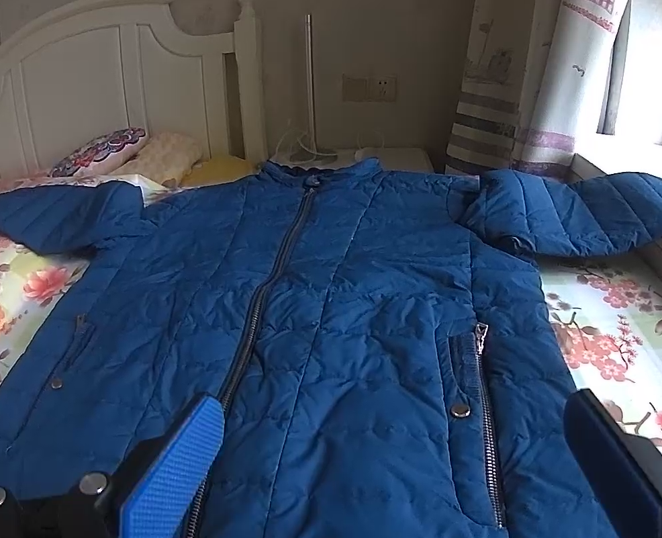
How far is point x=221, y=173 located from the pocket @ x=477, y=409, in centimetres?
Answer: 112.5 centimetres
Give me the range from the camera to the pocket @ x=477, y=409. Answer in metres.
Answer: 0.259 metres
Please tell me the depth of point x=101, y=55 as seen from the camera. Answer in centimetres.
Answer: 118.8 centimetres
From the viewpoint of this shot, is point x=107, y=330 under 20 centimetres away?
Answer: no
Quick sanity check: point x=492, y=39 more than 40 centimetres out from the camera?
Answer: yes
